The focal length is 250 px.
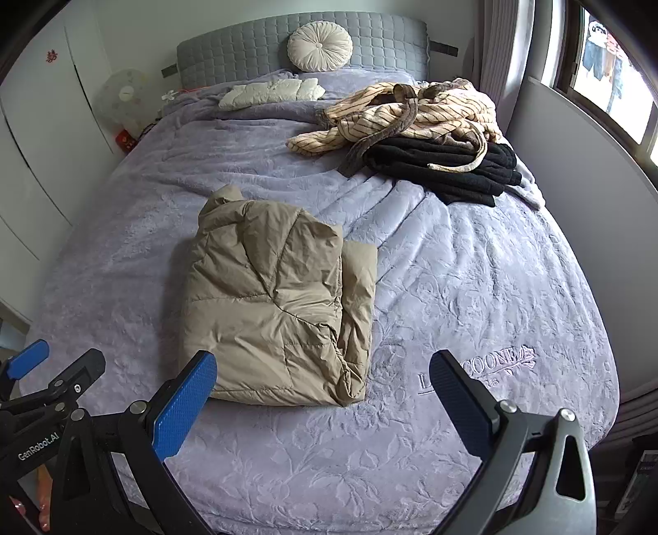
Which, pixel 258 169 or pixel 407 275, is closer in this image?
pixel 407 275

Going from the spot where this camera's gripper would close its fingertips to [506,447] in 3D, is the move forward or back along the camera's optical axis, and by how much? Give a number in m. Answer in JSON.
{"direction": "back", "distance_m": 0.083}

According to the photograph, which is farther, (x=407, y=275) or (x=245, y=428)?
(x=407, y=275)

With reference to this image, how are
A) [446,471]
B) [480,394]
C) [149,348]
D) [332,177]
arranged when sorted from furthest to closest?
[332,177]
[149,348]
[446,471]
[480,394]

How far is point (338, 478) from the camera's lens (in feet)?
0.822

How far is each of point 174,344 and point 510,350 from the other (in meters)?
0.566

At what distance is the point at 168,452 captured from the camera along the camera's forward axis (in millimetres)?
63

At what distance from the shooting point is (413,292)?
0.398 meters

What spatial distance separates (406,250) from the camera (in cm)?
43.3

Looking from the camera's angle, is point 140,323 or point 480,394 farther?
point 140,323

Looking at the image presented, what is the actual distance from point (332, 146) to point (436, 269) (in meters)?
0.413

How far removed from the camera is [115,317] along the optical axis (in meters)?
0.391

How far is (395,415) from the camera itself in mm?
289

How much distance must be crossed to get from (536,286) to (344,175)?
51.4 cm

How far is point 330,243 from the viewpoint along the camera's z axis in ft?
1.097

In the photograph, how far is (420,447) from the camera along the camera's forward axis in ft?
0.875

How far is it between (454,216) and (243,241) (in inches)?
16.95

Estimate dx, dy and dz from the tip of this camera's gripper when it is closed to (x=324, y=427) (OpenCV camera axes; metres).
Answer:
(0.002, 0.158, 0.163)

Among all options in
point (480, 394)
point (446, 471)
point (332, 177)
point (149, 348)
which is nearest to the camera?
point (480, 394)

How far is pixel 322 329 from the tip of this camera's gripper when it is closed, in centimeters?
17.3

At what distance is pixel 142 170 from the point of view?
71.6 cm

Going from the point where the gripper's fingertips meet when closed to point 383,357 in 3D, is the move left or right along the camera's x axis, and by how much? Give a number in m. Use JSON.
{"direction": "right", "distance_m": 0.086}

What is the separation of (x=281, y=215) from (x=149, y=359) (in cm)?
33.0

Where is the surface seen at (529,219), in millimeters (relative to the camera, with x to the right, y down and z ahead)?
(550, -158, 486)

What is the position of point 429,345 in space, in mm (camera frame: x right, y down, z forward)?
(163, 99, 349)

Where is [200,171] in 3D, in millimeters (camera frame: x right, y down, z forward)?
(-359, -320, 639)

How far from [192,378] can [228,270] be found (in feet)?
0.834
